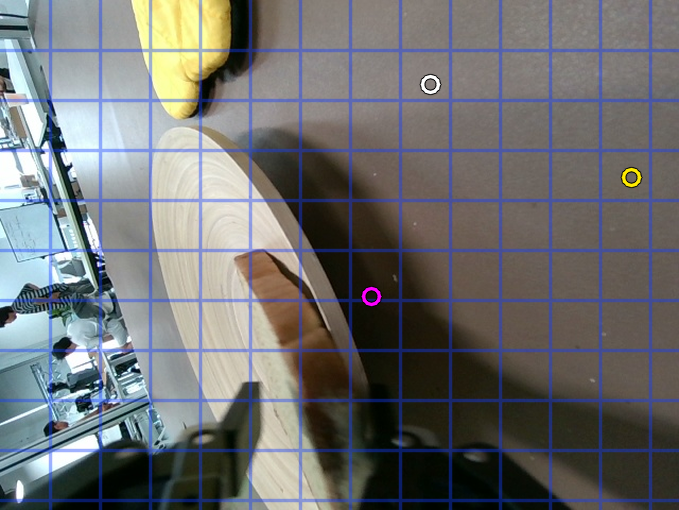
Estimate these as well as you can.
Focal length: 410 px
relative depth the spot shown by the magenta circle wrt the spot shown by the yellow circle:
10.2 cm.
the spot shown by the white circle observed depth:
14.2 cm.
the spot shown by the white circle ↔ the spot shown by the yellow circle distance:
7.0 cm.
